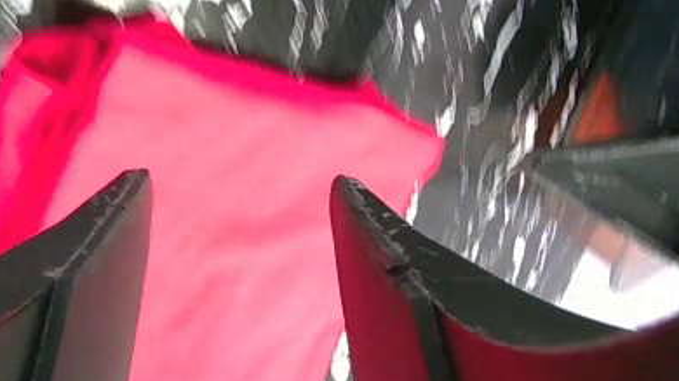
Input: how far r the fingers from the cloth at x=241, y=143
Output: Roughly 0.12 m
